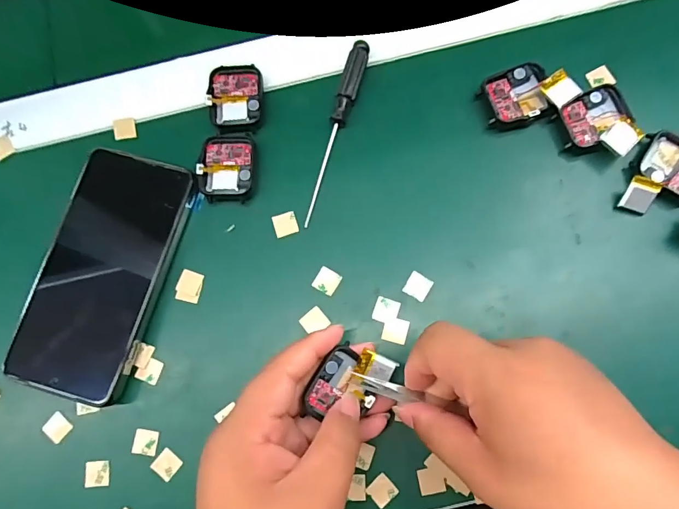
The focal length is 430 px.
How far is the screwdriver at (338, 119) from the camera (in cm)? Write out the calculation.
Edges: (365, 40), (303, 226)
True size across the view ≈ 13.3 cm
Apparent size = sqrt((365 - 303)^2 + (226 - 40)^2) = 196 px
Depth = focal length * true size / apparent size = 430 * 13.3 / 196 = 29.2 cm
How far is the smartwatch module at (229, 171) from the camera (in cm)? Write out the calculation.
Edges: (225, 135), (225, 200)
True size across the view ≈ 4.5 cm
Apparent size = 200 - 135 = 65 px
Depth = focal length * true size / apparent size = 430 * 4.5 / 65 = 29.8 cm
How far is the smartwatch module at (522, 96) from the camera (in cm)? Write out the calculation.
Edges: (488, 124), (578, 85)
True size across the view ≈ 6.6 cm
Apparent size = sqrt((578 - 488)^2 + (124 - 85)^2) = 98 px
Depth = focal length * true size / apparent size = 430 * 6.6 / 98 = 29.0 cm
